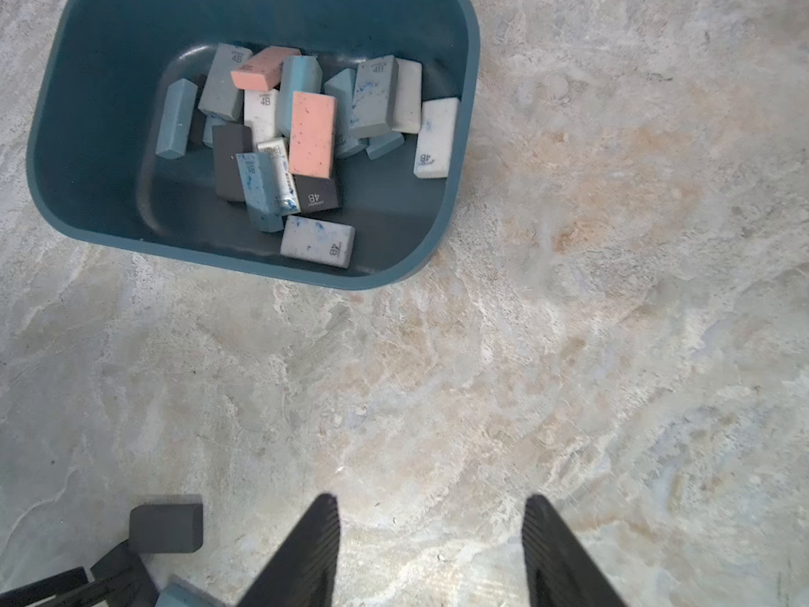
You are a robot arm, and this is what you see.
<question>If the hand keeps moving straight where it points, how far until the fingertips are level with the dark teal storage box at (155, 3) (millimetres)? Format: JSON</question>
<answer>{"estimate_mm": 234}</answer>
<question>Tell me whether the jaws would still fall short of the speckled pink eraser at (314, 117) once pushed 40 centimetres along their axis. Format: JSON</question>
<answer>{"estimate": false}</answer>
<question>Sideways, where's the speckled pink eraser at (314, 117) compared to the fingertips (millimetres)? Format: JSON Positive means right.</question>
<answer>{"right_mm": -72}</answer>
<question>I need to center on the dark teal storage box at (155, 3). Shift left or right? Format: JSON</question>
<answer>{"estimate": "left"}</answer>
